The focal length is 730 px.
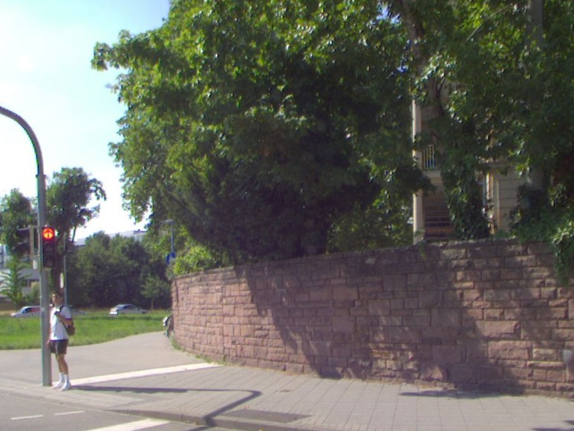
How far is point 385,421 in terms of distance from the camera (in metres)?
9.30

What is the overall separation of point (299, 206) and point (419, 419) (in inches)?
274

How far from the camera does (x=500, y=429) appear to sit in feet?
28.5

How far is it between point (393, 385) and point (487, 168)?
3.86 metres

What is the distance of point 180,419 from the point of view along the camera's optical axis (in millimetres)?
10167

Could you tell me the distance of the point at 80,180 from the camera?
53.0 m

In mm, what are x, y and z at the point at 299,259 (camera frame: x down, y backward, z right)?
(892, -15233, 242)

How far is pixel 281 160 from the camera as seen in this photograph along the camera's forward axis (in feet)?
50.2

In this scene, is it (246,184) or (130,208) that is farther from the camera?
(130,208)

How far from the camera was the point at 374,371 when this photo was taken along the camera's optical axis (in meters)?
13.3

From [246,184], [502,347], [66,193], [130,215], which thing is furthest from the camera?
[66,193]

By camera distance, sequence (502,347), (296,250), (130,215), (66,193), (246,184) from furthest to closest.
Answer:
1. (66,193)
2. (130,215)
3. (296,250)
4. (246,184)
5. (502,347)

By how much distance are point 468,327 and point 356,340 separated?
248 centimetres

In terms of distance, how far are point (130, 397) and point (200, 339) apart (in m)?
7.58

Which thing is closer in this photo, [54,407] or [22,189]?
[54,407]

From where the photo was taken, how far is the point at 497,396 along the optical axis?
439 inches

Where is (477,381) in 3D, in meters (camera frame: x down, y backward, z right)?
(2.57, -11.69, 3.07)

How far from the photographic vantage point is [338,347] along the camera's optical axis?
46.3ft

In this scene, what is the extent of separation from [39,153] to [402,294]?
779 centimetres

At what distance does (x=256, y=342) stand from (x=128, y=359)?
500cm

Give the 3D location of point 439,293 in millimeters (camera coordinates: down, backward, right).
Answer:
(1277, -12339, 2543)

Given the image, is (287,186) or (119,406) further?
(287,186)

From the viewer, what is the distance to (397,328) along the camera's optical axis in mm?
12958
